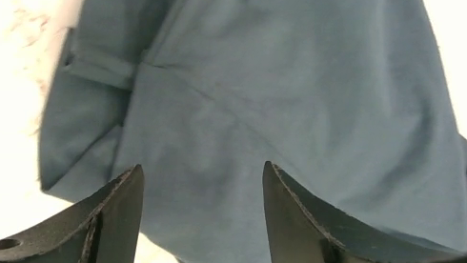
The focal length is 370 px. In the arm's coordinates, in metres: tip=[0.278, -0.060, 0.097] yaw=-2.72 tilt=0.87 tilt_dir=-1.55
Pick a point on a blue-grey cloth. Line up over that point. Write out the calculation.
Blue-grey cloth: at (252, 31)
Where the gripper would land: (157, 153)
Offset right in the image ~ 0.056 m
Offset up in the image ~ 0.067 m
Image right, in the arm's axes = (cos(yaw), sin(yaw)) = (cos(-2.72), sin(-2.72)) = (-0.912, -0.409)
Image up, in the arm's axes = (-sin(yaw), cos(yaw)) = (0.409, -0.912)
Move = offset right * image right + offset up * image up = 0.056 * (-0.912, -0.409) + 0.067 * (0.409, -0.912) = (-0.024, -0.084) m
New position = tip + move = (0.278, -0.060) + (-0.024, -0.084) = (0.254, -0.144) m
Length of the move = sqrt((-0.024)**2 + (-0.084)**2) = 0.087 m
Lined up before the move (within 0.02 m)? 0.087 >= 0.02, so no
